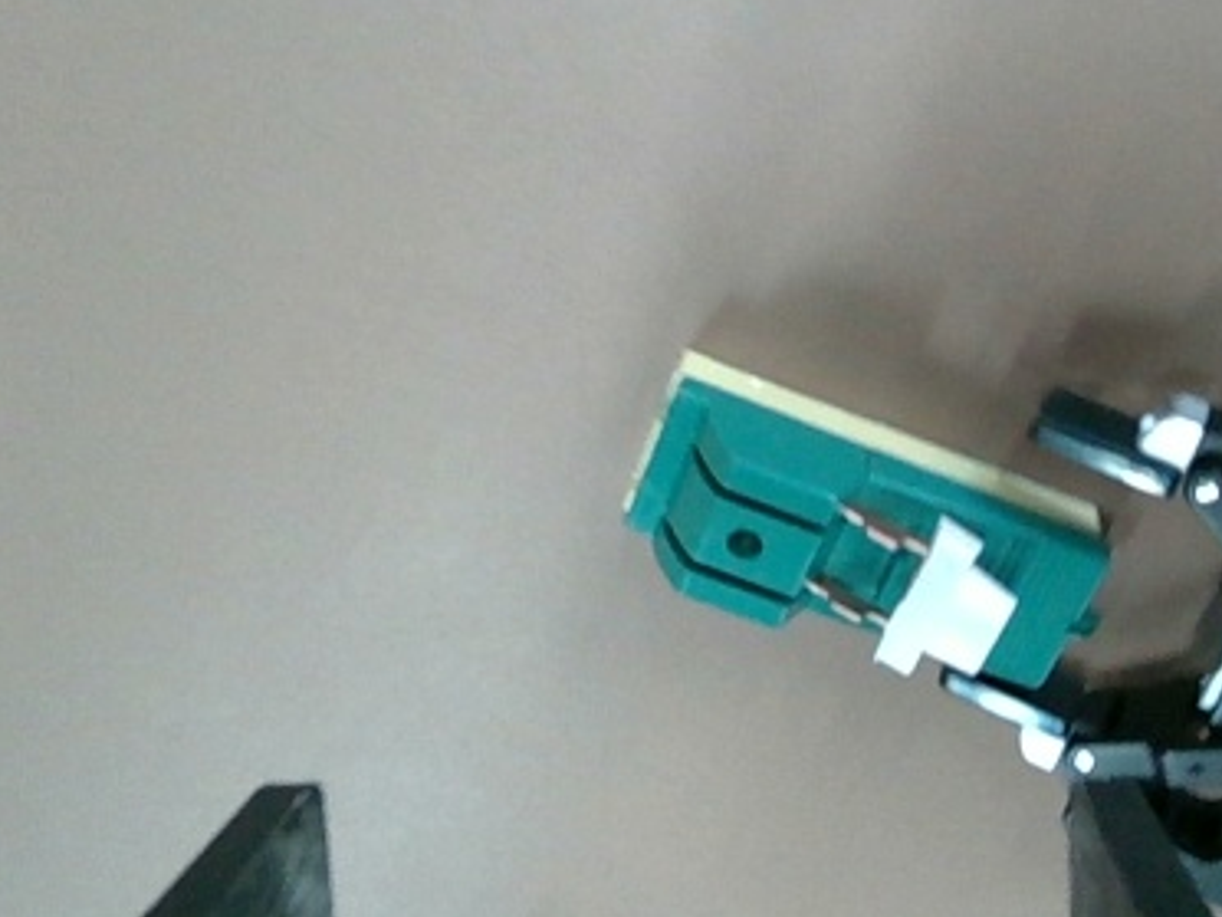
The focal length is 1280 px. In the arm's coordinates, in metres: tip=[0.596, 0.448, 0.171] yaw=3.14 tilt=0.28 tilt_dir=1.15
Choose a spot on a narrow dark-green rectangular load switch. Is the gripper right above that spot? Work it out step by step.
Narrow dark-green rectangular load switch: at (780, 504)
Spot straight below the gripper: (813, 343)
Error right in the image: about -0.004 m
Error up in the image: about -0.023 m
Image right, in the arm's axes = (cos(yaw), sin(yaw)) = (cos(3.14), sin(3.14)) = (-1.000, 0.002)
Image up, in the arm's axes = (-sin(yaw), cos(yaw)) = (-0.002, -1.000)
Move = error right * image right + error up * image up = -0.004 * (-1.000, 0.002) + (-0.023) * (-0.002, -1.000) = (0.004, 0.023) m
Target = tip + move = (0.596, 0.448) + (0.004, 0.023) = (0.600, 0.471) m
Distance to move = sqrt(0.004^2 + 0.023^2) = 0.023 m
Lined up (within 0.02 m)? 0.023 >= 0.02, so no
